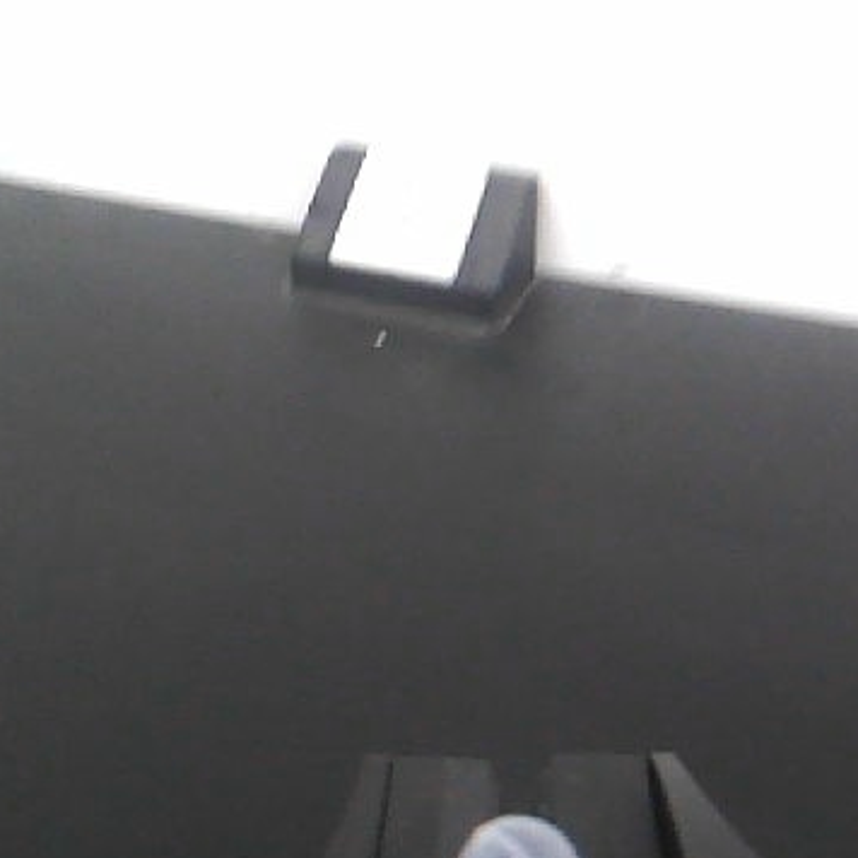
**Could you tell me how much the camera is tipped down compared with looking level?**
34°.

